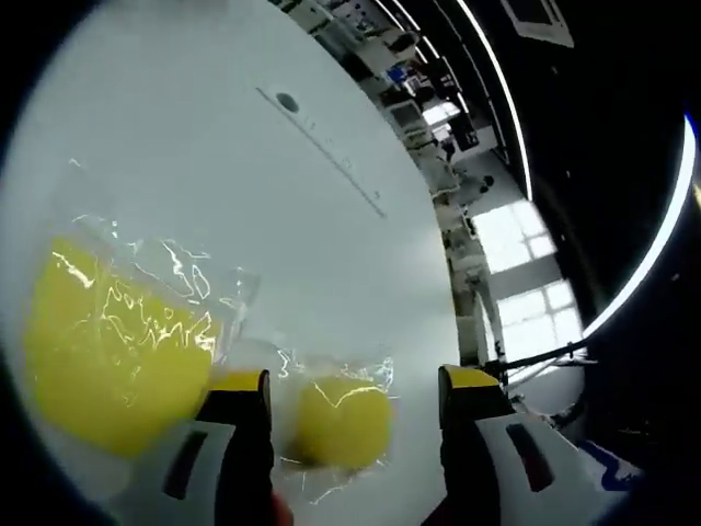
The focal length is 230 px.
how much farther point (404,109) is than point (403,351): 1.71 m.
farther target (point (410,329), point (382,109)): Point (382,109).
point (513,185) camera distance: 4.68 m.
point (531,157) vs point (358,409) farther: Point (531,157).
